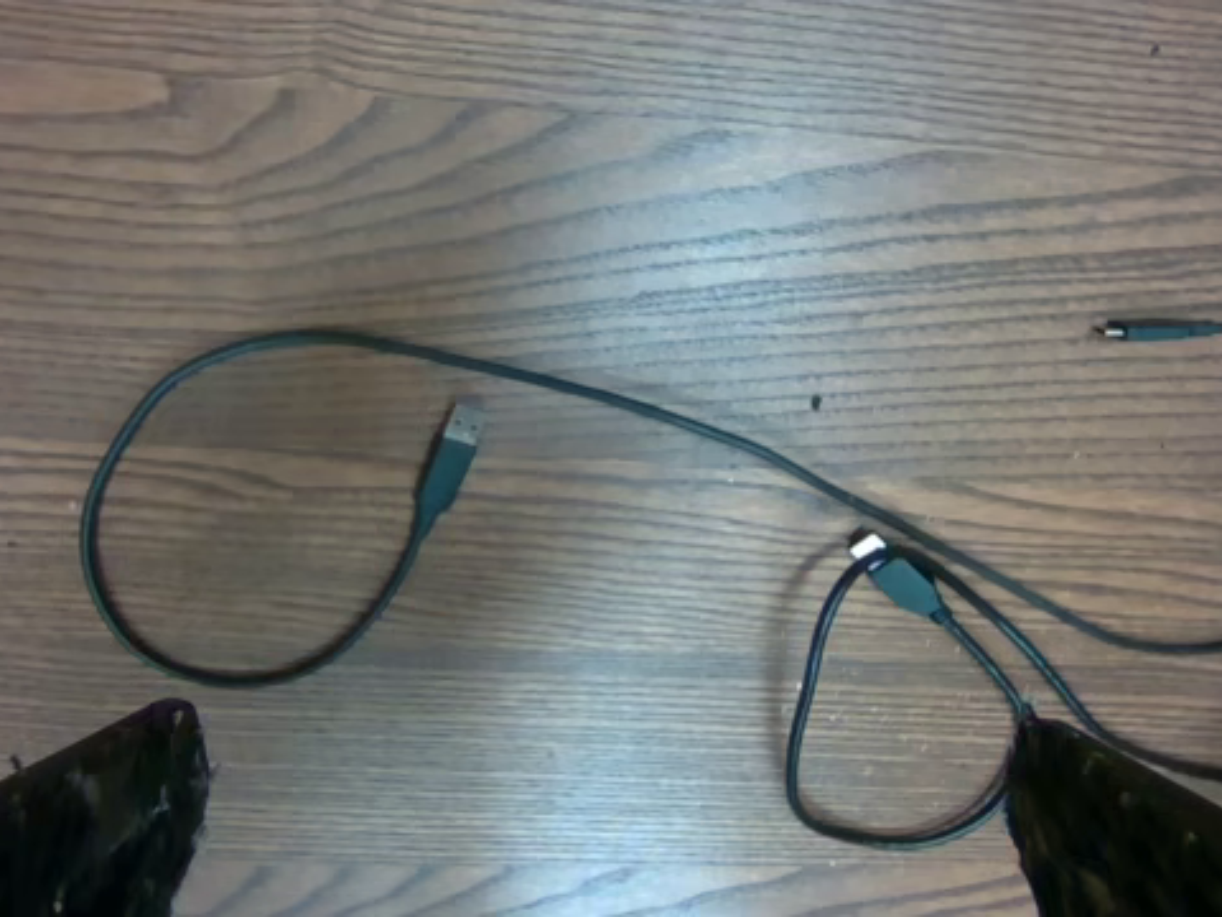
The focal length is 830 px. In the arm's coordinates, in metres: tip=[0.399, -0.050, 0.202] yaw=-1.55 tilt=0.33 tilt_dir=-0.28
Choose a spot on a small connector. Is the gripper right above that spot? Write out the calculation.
Small connector: at (1146, 329)
Where the gripper would land: (561, 471)
Gap right in the picture ≈ 0.222 m
Gap up in the picture ≈ 0.052 m
Picture right, in the arm's axes = (cos(yaw), sin(yaw)) = (cos(-1.55), sin(-1.55)) = (0.021, -1.000)
Picture up, in the arm's axes = (-sin(yaw), cos(yaw)) = (1.000, 0.021)
Move = gap right * picture right + gap up * picture up = 0.222 * (0.021, -1.000) + 0.052 * (1.000, 0.021) = (0.057, -0.221) m
Goal = tip + move = (0.399, -0.050) + (0.057, -0.221) = (0.456, -0.271) m
Length of the move = sqrt(0.057^2 + (-0.221)^2) = 0.228 m
Lined up (within 0.02 m)? 0.228 >= 0.02, so no
